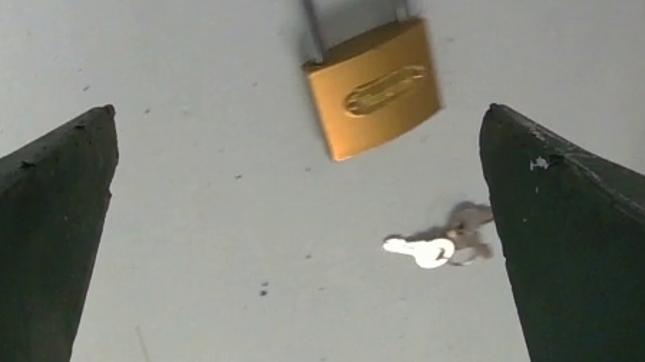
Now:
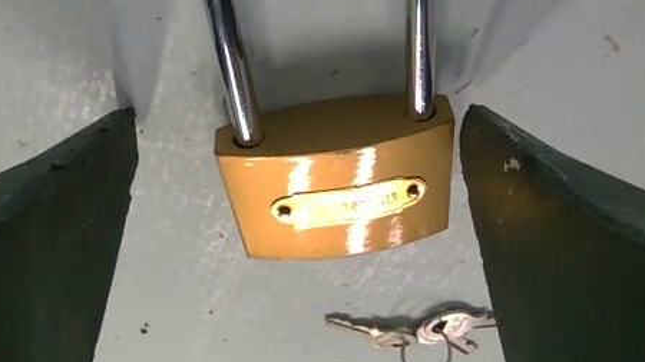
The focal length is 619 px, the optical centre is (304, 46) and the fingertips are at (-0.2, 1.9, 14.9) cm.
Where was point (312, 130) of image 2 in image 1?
[352, 45]
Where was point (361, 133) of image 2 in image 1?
[378, 39]
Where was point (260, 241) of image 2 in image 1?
[338, 142]
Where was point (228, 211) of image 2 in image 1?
[316, 124]
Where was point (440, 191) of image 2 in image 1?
[429, 73]
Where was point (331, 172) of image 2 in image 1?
[368, 68]
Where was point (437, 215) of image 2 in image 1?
[433, 93]
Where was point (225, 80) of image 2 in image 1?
[306, 22]
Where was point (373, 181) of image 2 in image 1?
[392, 70]
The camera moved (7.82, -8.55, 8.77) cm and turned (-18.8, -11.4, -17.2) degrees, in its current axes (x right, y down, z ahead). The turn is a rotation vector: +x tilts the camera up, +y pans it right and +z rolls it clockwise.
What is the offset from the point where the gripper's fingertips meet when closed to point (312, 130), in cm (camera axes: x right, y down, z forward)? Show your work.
Same point in image 1: (352, 45)
Lens distortion: small
Corrected for the turn = (352, 45) rotated by (18.8, 11.4, 17.2) degrees = (515, -131)
Shift in y = -131 - 130 = -261 px
Pixels from centre = -131 - 46 = -177 px
Depth = (focal length · move down - pixels from centre · move ahead) / shift = (619 · (-8.55) - (-177) · 8.77) / (-261) = (-5292.45 - (-1552.29)) / (-261) = -3740.16 / (-261) = 14.3 cm
Right of the camera = (x - centre x) · depth / focal length = (312 - 304) · 14.3 / 619 = 0.2 cm
Down from the camera = (y - centre y) · depth / focal length = (130 - 46) · 14.3 / 619 = 1.9 cm
Offset = (right, down, depth) - fingertips = (0.2, 1.9, 14.3) - (-0.2, 1.9, 14.9) = (0.4, 0.0, -0.6) cm
Between the fingers? yes
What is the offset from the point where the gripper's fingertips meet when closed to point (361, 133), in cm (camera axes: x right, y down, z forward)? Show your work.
Same point in image 1: (378, 39)
Lens distortion: small
Corrected for the turn = (378, 39) rotated by (18.8, 11.4, 17.2) degrees = (546, -130)
Shift in y = -130 - 133 = -263 px
Pixels from centre = -130 - 46 = -176 px
Depth = (focal length · move down - pixels from centre · move ahead) / shift = (619 · (-8.55) - (-176) · 8.77) / (-263) = (-5292.45 - (-1543.52)) / (-263) = -3748.93 / (-263) = 14.3 cm
Right of the camera = (x - centre x) · depth / focal length = (361 - 304) · 14.3 / 619 = 1.3 cm
Down from the camera = (y - centre y) · depth / focal length = (133 - 46) · 14.3 / 619 = 2.0 cm
Offset = (right, down, depth) - fingertips = (1.3, 2.0, 14.3) - (-0.2, 1.9, 14.9) = (1.5, 0.1, -0.6) cm
Between the fingers? yes
